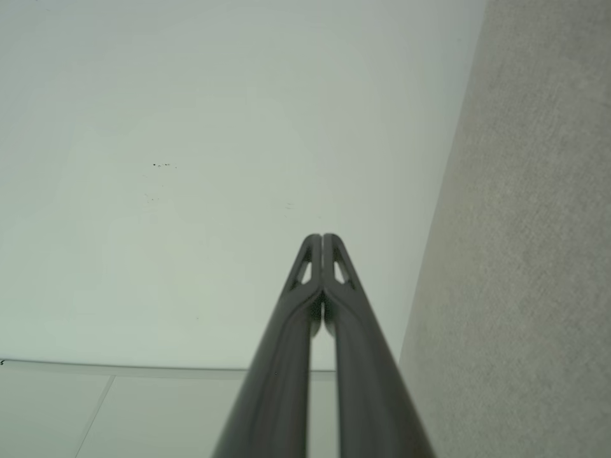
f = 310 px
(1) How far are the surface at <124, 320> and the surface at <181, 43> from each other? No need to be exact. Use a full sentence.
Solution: The actual distance between the surface at <124, 320> and the surface at <181, 43> is close to 77 cm.
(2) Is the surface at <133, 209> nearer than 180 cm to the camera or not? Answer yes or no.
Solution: Yes
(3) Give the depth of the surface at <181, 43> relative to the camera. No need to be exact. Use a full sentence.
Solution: The distance between the lens and the surface at <181, 43> is 52 cm.
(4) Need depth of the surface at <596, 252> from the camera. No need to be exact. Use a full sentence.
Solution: The surface at <596, 252> is at a depth of 15 cm.
